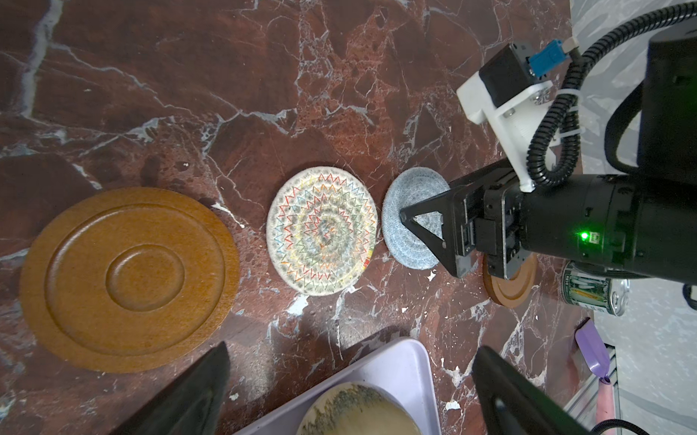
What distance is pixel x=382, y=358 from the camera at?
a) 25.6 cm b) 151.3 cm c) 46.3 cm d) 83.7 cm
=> a
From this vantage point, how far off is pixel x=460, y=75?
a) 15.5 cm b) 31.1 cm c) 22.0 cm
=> b
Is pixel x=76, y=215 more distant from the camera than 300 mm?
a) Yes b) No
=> b
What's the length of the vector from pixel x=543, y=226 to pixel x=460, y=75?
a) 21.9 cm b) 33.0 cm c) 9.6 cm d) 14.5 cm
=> a
